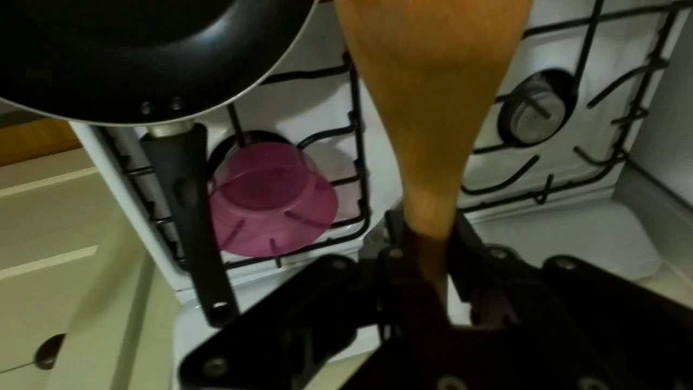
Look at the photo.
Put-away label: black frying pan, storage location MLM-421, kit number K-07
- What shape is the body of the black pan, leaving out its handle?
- The body of the pan looks round.
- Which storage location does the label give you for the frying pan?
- MLM-421
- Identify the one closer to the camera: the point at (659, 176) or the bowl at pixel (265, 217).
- The bowl at pixel (265, 217).
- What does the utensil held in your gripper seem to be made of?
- Wood
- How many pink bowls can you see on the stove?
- There is one pink bowl on the stove.
